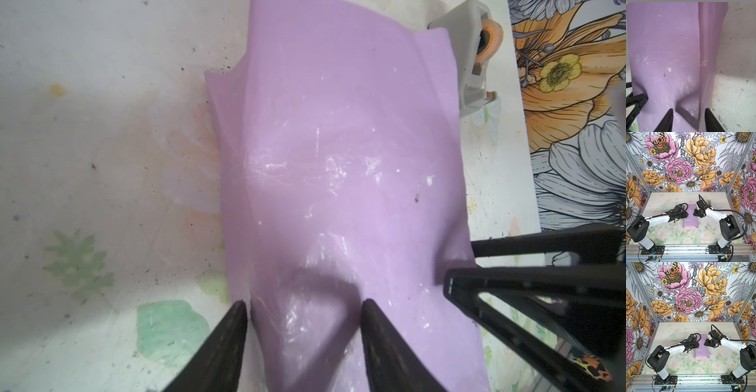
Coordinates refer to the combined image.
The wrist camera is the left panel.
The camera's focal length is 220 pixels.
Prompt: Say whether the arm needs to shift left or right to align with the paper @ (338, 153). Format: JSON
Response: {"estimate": "right"}

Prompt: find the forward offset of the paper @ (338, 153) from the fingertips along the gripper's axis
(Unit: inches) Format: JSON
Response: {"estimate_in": 1}

